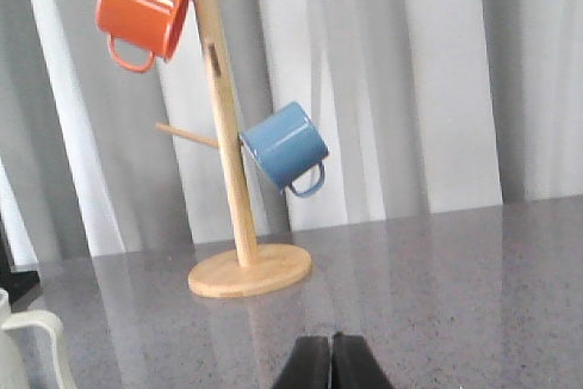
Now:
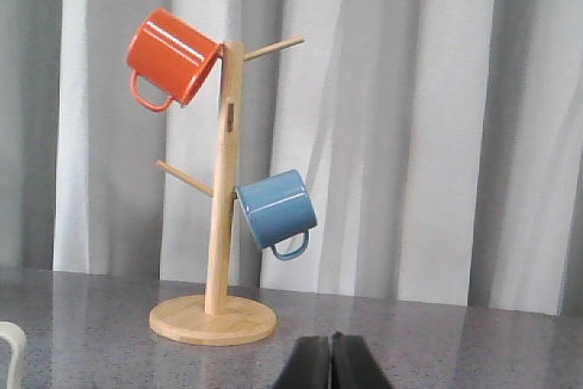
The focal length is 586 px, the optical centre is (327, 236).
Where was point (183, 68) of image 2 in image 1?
[155, 19]
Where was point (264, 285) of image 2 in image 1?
[295, 228]
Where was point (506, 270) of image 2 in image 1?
[536, 158]
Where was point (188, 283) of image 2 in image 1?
[221, 241]
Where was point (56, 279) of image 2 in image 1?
[95, 264]
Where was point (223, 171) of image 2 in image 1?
[223, 121]
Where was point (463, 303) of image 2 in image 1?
[497, 202]
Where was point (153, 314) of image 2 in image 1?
[191, 277]
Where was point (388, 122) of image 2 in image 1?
[382, 31]
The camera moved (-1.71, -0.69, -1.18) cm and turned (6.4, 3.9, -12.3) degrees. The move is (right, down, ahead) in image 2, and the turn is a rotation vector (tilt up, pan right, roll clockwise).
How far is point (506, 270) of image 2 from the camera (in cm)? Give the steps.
Match in image 1: (536, 158)
Lens distortion: small
With the camera's turn undone = (536, 158) rotated by (-6.4, -3.9, 12.3) degrees = (496, 265)
Disparity in x = 496 - 506 = -10 px
Pixels from centre = 496 - 327 = 169 px
Depth = (focal length * move right - pixels from centre * move ahead) / disparity = (586 * (-1.71) - 169 * (-1.18)) / (-10) = (-1002.06 - (-199.42)) / (-10) = -802.64 / (-10) = 80.3 cm
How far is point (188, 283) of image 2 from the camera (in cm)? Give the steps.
Match in image 1: (221, 241)
Lens distortion: small
With the camera's turn undone = (221, 241) rotated by (-6.4, -3.9, 12.3) degrees = (173, 279)
Disparity in x = 173 - 188 = -15 px
Pixels from centre = 173 - 327 = -154 px
Depth = (focal length * move right - pixels from centre * move ahead) / disparity = (586 * (-1.71) - (-154) * (-1.18)) / (-15) = (-1002.06 - 181.72) / (-15) = -1183.78 / (-15) = 78.9 cm
